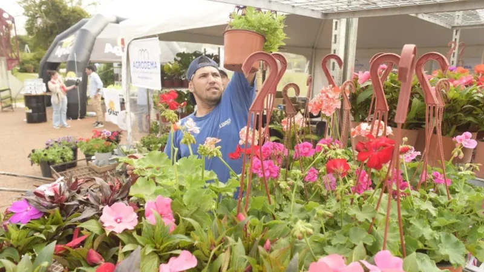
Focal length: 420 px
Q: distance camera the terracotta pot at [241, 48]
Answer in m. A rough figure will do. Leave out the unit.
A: 1.95
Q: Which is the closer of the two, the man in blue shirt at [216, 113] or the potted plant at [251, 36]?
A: potted plant
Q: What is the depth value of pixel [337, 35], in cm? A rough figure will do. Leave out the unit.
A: 228
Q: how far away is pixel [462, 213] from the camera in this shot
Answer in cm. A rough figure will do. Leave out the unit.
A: 153
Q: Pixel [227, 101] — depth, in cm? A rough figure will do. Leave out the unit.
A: 253
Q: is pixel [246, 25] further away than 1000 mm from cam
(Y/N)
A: Y
